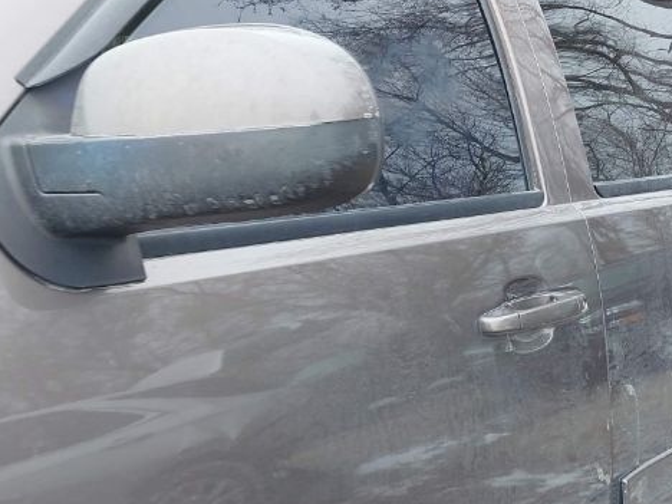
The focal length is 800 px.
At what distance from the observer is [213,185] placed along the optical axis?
93cm

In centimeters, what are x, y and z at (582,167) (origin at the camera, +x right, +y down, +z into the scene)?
(53, -18, 169)

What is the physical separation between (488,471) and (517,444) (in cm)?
8

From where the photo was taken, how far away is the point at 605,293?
159 cm

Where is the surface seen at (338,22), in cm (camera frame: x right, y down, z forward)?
(1, -40, 140)

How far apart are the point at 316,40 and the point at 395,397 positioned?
1.79 ft

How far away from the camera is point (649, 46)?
219 cm

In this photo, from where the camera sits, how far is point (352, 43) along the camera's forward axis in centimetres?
141

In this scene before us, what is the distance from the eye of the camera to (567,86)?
1.76m

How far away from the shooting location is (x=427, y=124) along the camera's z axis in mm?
1475

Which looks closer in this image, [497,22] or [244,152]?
[244,152]

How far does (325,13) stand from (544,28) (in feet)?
1.98

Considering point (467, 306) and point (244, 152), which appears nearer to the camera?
point (244, 152)

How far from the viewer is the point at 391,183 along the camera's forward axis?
1371mm

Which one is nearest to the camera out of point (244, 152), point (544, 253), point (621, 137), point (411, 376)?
point (244, 152)

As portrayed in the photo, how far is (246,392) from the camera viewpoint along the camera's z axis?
3.48 ft

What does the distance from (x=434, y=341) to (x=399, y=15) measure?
0.63 meters

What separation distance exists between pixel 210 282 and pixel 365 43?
1.95ft

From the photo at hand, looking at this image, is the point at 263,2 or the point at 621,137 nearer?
the point at 263,2

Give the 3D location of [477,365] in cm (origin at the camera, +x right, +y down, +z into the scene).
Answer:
(24, 19, 135)

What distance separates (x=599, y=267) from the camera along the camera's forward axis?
159 cm

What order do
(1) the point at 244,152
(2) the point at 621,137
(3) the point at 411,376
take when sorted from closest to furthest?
(1) the point at 244,152, (3) the point at 411,376, (2) the point at 621,137

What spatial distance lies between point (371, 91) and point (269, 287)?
30 cm
